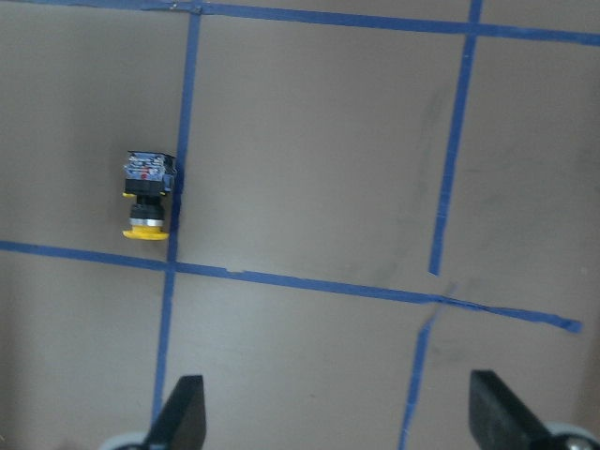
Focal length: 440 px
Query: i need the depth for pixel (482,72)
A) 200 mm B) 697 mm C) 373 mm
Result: C
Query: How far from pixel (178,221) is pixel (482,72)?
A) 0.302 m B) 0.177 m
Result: A
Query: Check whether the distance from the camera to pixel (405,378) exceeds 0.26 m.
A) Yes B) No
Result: A
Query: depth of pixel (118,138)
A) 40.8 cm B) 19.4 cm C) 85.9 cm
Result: A
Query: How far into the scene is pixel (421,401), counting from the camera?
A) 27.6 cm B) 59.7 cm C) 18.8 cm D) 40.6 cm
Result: D
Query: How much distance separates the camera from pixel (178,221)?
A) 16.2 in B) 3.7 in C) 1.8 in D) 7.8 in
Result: A
